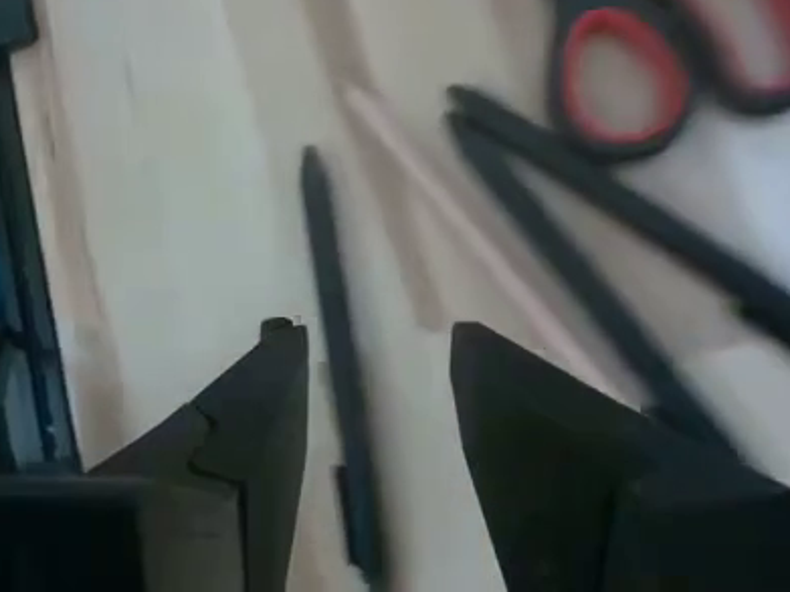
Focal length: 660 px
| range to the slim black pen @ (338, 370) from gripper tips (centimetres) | 10.3 |
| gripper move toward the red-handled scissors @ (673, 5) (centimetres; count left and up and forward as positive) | [-9.2, +5.1, +10.4] |
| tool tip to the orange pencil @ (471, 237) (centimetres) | 10.4 |
